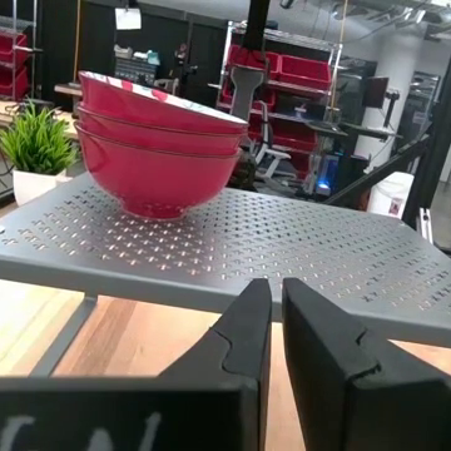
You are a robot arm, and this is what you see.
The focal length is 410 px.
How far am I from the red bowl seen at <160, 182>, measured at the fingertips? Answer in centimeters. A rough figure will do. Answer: Around 16 centimeters
